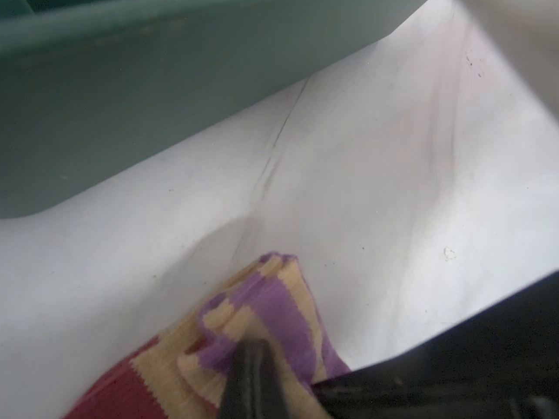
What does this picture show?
A close-up of a striped knit fabric item, possibly a sock, on a white surface beside a green container, with dark gripper parts in view.

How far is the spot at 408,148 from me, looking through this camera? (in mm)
~209 mm.

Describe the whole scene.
A crumpled piece of knit fabric with purple, tan and dark red areas lies on a white, slightly marked surface. A dull green container is at the upper left, and dark parts of a gripper reach in from the lower right. A blurry pale shape cuts across the upper right corner.

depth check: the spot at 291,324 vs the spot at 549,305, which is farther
The spot at 291,324.

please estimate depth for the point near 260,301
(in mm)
~97 mm.

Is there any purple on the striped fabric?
Yes, it has purple stripes.

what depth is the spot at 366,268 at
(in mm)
~162 mm.

